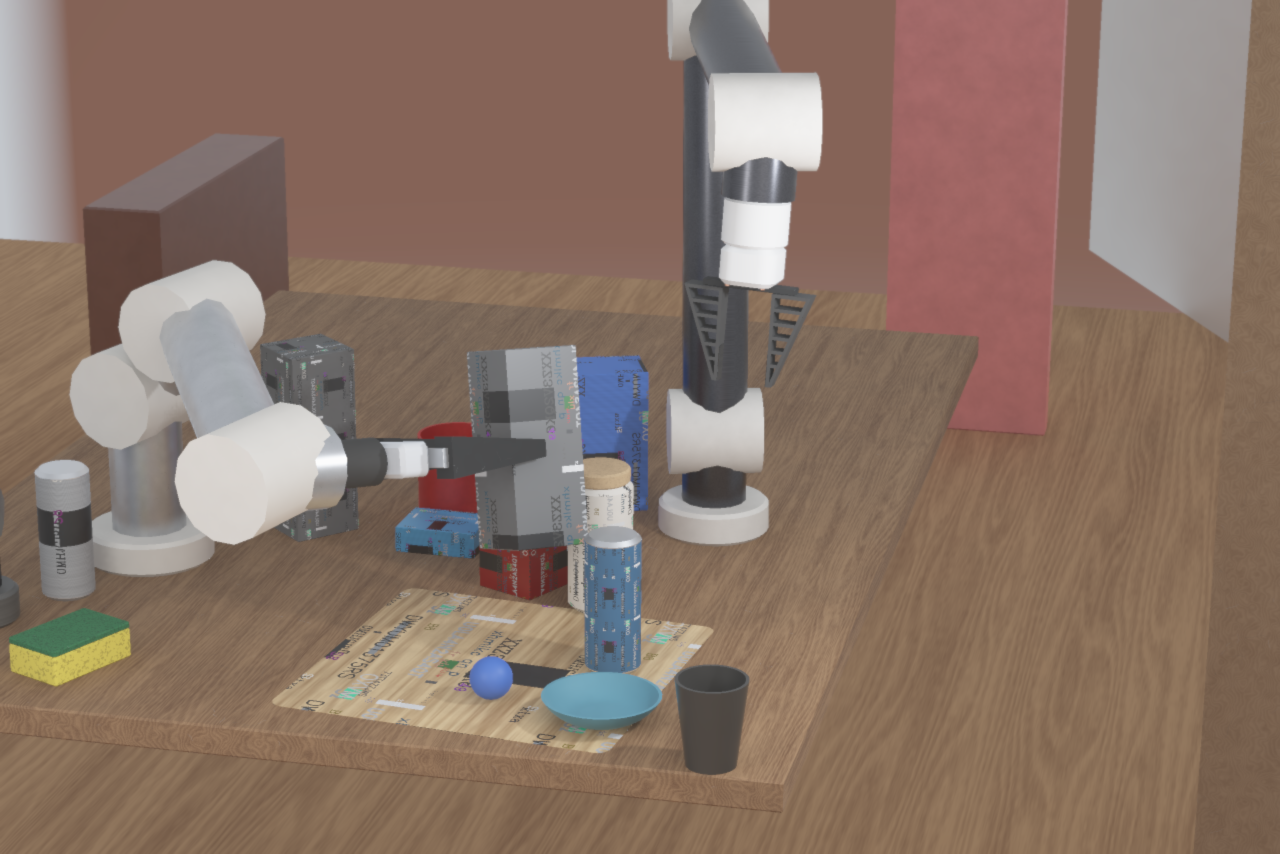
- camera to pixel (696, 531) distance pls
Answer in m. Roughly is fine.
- I'd say 3.1 m.
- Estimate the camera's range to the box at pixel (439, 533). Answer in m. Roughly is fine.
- Maybe 3.0 m.
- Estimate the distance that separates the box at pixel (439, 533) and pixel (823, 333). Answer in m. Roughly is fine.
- Looks like 1.0 m.
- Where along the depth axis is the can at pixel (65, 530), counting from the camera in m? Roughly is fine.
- I'd say 2.9 m.
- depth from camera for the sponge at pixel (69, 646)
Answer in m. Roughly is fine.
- About 2.7 m from the camera.
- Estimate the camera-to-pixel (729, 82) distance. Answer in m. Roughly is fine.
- The depth is 2.7 m.
